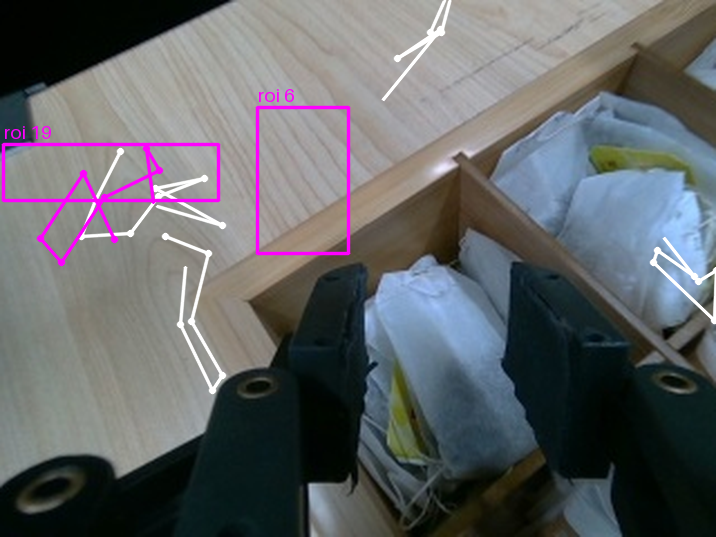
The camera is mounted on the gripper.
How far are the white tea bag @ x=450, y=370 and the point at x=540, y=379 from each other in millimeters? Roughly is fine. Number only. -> 49
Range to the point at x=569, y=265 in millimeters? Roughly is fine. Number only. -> 112
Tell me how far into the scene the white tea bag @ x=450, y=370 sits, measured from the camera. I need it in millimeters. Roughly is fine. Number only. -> 125
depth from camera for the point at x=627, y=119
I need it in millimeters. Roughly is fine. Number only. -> 139
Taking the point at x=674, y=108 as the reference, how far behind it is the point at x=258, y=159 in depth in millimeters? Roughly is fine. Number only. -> 110
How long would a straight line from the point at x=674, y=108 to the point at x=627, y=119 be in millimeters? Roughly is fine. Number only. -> 14
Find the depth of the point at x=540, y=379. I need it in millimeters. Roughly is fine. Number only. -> 78
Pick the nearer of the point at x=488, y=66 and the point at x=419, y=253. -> point at x=419, y=253
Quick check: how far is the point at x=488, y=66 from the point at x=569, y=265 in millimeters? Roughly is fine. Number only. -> 177
